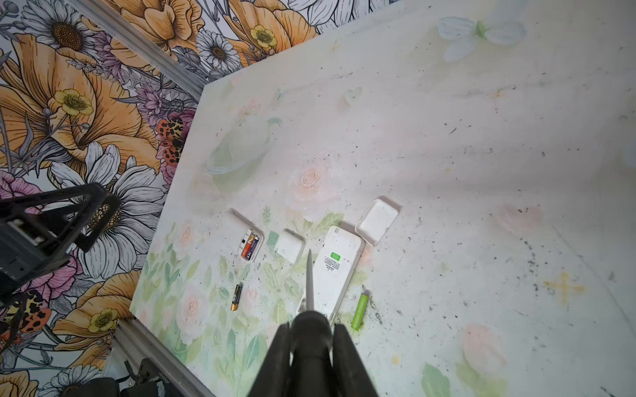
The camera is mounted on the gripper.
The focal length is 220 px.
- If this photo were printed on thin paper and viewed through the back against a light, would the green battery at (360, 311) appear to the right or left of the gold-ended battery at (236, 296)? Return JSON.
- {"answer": "left"}
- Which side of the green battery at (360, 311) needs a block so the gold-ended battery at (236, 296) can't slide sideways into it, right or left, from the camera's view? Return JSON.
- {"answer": "left"}
